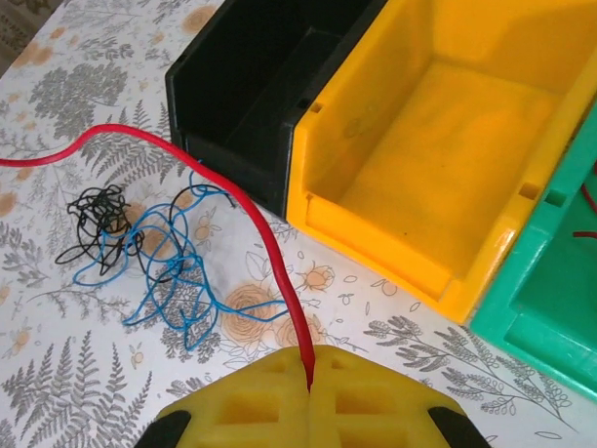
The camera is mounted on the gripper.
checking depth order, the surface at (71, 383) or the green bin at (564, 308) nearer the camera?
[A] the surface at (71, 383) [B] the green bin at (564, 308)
B
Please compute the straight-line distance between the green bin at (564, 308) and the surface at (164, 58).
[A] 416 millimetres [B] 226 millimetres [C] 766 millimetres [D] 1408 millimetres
A
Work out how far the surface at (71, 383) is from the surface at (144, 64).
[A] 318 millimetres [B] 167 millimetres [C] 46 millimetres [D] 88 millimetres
A
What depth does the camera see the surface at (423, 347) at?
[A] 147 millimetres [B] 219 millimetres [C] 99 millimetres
B
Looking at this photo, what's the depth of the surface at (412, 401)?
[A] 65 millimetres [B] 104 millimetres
A
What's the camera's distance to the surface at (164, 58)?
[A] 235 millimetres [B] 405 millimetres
B
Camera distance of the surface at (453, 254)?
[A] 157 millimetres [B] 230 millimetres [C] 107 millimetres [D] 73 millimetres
B
